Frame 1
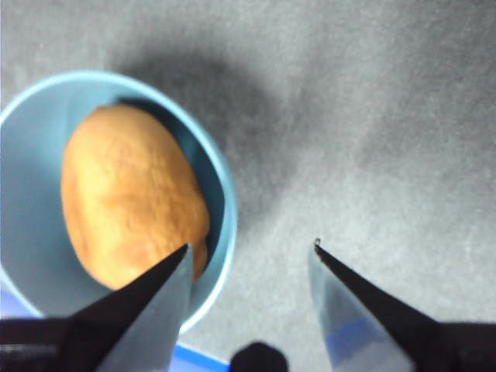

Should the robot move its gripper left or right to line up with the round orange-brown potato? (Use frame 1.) left
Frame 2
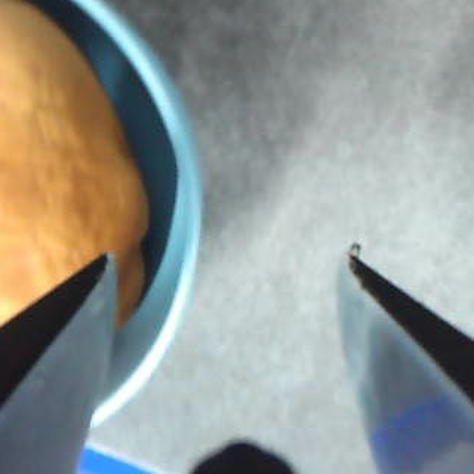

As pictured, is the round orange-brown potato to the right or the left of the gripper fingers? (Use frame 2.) left
